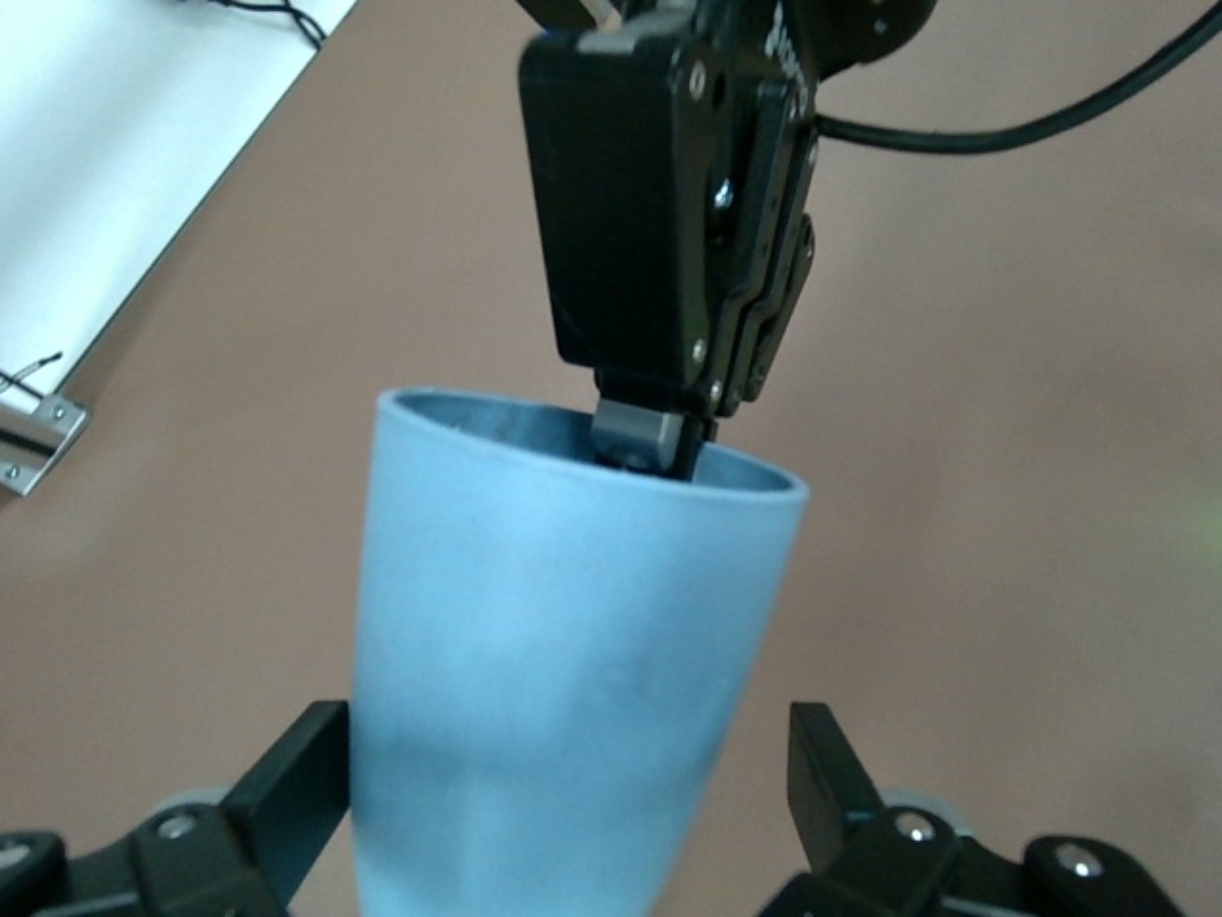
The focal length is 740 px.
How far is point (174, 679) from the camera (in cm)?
56.4
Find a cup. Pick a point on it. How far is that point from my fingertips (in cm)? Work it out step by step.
Where the fingertips would meet: pixel (570, 746), depth ≈ 16.4 cm
Cup: pixel (562, 621), depth ≈ 12.4 cm
Ahead = object depth - fingertip depth = 12.4 - 16.4 = -4.0 cm
Right of the fingertips ≈ 0.1 cm
Down from the fingertips ≈ -3.6 cm
Total distance = √(ahead² + right² + down²) = √((-4.0)² + 0.1² + (-3.6)²) = 5.4 cm
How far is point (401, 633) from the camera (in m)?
0.131
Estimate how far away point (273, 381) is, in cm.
61.9
